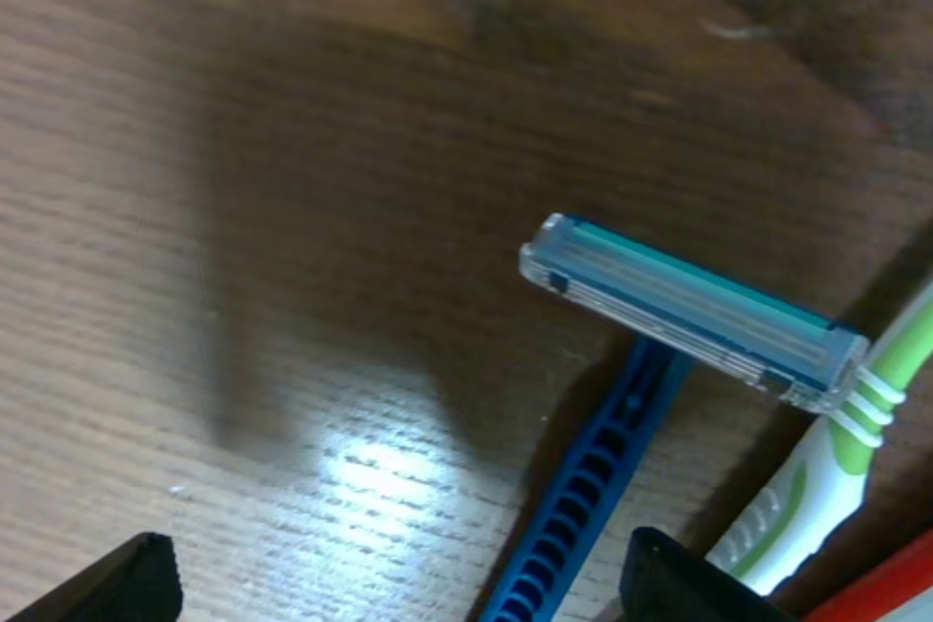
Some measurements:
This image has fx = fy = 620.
The left/right gap between the gripper fingers and the blue razor @ (x=732, y=326) measures 0.046 m right.
In the gripper's own frame, the blue razor @ (x=732, y=326)'s up/down displacement from the approach line is 0.039 m up.
Measured from the camera, the blue razor @ (x=732, y=326) is 0.080 m away.
